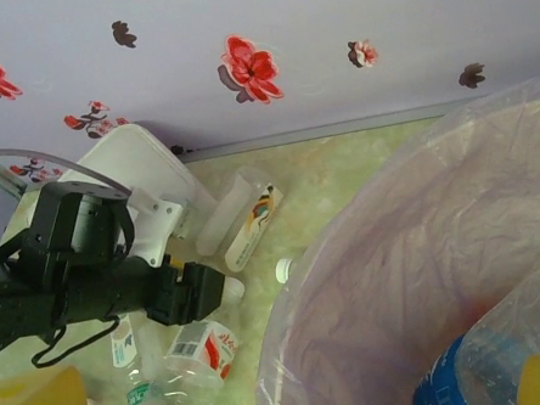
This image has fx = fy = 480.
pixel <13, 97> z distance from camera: 779 millimetres
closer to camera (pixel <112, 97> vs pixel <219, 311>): Pixel <219, 311>
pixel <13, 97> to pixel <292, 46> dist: 476 millimetres
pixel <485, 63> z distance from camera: 580 millimetres
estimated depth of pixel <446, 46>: 571 millimetres
